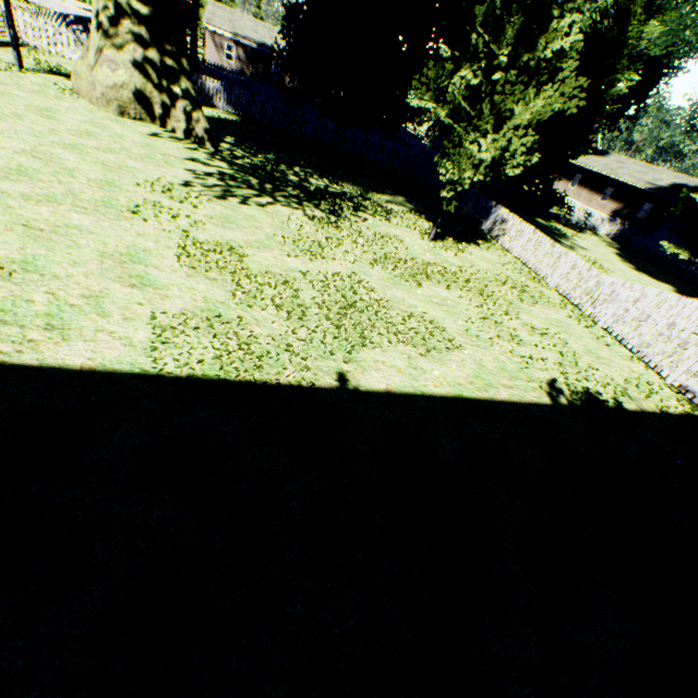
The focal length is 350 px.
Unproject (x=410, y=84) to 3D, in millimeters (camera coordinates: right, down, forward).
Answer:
(3484, -14955, 19734)

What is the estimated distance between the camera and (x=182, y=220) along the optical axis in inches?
305

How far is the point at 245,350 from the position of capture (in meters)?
5.17

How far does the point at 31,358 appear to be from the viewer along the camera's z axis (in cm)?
394

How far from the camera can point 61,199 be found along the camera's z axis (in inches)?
269

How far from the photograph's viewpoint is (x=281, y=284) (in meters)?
6.94

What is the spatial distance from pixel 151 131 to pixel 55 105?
269 centimetres

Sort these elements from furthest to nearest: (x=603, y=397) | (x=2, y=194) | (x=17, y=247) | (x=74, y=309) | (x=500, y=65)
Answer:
(x=500, y=65)
(x=603, y=397)
(x=2, y=194)
(x=17, y=247)
(x=74, y=309)

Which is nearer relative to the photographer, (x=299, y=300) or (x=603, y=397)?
(x=299, y=300)

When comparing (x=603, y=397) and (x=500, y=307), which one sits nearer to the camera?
(x=603, y=397)

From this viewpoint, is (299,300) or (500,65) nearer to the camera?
(299,300)

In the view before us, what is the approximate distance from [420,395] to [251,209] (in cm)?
746

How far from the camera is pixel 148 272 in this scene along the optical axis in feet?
19.3

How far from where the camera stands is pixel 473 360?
7.04 m

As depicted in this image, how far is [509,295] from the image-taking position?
10852mm

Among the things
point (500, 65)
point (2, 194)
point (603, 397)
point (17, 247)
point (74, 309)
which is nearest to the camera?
point (74, 309)

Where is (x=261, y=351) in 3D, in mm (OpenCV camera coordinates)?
(-1314, 41, 5223)

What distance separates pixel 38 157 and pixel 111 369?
23.8 feet

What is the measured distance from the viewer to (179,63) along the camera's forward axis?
12.0 m

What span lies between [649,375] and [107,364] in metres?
12.1

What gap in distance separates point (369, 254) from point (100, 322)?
22.2 ft

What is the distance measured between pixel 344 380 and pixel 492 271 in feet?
30.1

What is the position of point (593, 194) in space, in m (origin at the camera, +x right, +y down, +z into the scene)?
(27.49, -17.33, 39.19)
